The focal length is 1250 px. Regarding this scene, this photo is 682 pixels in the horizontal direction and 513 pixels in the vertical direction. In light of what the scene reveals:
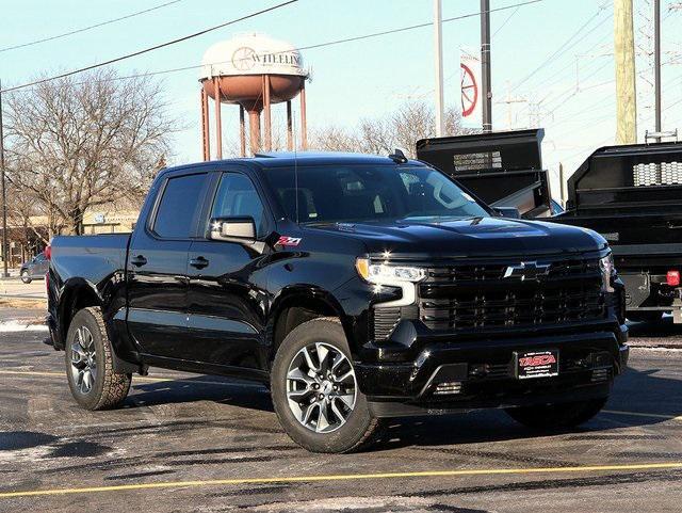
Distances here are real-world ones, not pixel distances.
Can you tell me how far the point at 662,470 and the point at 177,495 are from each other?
260 centimetres

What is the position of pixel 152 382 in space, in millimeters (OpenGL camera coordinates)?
(-1822, -1218, -12070)

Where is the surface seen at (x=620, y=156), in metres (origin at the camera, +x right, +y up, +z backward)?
(3.53, 1.26, -15.72)

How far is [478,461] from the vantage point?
23.6ft

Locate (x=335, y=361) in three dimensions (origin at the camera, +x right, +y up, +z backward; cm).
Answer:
(-4, -63, -749)

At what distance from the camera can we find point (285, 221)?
810cm

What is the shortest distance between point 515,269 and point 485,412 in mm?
2401

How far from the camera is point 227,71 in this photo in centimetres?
5922

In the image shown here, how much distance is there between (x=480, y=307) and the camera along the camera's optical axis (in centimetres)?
715

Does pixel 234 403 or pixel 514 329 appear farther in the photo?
pixel 234 403

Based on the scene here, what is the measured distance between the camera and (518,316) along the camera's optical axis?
286 inches

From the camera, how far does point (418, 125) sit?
73562 mm

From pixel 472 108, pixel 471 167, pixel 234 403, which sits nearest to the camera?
pixel 234 403

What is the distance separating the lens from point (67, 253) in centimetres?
1065

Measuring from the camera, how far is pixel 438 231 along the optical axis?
24.2 feet

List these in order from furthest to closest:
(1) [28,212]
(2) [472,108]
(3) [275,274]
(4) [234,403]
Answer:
(1) [28,212] > (2) [472,108] > (4) [234,403] > (3) [275,274]

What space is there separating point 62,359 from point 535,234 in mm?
8429

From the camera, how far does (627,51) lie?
21.0 m

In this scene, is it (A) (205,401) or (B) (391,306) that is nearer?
(B) (391,306)

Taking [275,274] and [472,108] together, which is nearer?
[275,274]

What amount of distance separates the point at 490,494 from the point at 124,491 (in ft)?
6.52

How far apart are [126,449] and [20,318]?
16294 mm

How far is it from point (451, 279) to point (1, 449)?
3.34m
